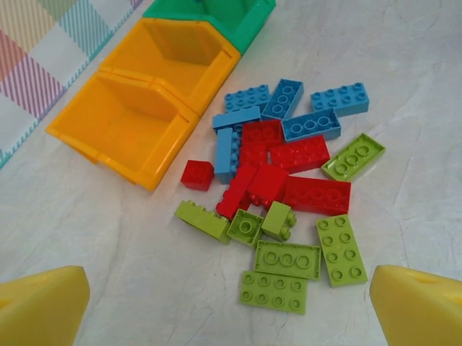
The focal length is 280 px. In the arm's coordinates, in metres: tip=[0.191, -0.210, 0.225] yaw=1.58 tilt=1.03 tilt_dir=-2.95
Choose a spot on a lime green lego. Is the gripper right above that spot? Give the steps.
Lime green lego: pixel (342, 256)
Going straight down, the gripper lands at: (295, 321)
Error right in the picture: about 0.052 m
Error up in the picture: about 0.052 m
Picture right, in the arm's axes = (cos(yaw), sin(yaw)) = (cos(1.58), sin(1.58)) = (-0.009, 1.000)
Picture up, in the arm's axes = (-sin(yaw), cos(yaw)) = (-1.000, -0.009)
Move = error right * picture right + error up * picture up = 0.052 * (-0.009, 1.000) + 0.052 * (-1.000, -0.009) = (-0.052, 0.052) m
Target = tip + move = (0.191, -0.210) + (-0.052, 0.052) = (0.139, -0.158) m
Distance to move = sqrt((-0.052)^2 + 0.052^2) = 0.074 m
Lined up (within 0.02 m)? 0.074 >= 0.02, so no
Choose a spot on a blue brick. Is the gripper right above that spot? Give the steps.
Blue brick: pixel (349, 100)
Going straight down, the gripper lands at: (295, 321)
Error right in the picture: about 0.096 m
Error up in the picture: about 0.228 m
Picture right, in the arm's axes = (cos(yaw), sin(yaw)) = (cos(1.58), sin(1.58)) = (-0.009, 1.000)
Picture up, in the arm's axes = (-sin(yaw), cos(yaw)) = (-1.000, -0.009)
Move = error right * picture right + error up * picture up = 0.096 * (-0.009, 1.000) + 0.228 * (-1.000, -0.009) = (-0.229, 0.094) m
Target = tip + move = (0.191, -0.210) + (-0.229, 0.094) = (-0.038, -0.116) m
Distance to move = sqrt((-0.229)^2 + 0.094^2) = 0.248 m
Lined up (within 0.02 m)? 0.248 >= 0.02, so no
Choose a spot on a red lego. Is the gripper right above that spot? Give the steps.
Red lego: pixel (321, 196)
Going straight down, the gripper lands at: (295, 321)
Error right in the picture: about 0.044 m
Error up in the picture: about 0.113 m
Picture right, in the arm's axes = (cos(yaw), sin(yaw)) = (cos(1.58), sin(1.58)) = (-0.009, 1.000)
Picture up, in the arm's axes = (-sin(yaw), cos(yaw)) = (-1.000, -0.009)
Move = error right * picture right + error up * picture up = 0.044 * (-0.009, 1.000) + 0.113 * (-1.000, -0.009) = (-0.113, 0.043) m
Target = tip + move = (0.191, -0.210) + (-0.113, 0.043) = (0.078, -0.167) m
Distance to move = sqrt((-0.113)^2 + 0.043^2) = 0.121 m
Lined up (within 0.02 m)? 0.121 >= 0.02, so no
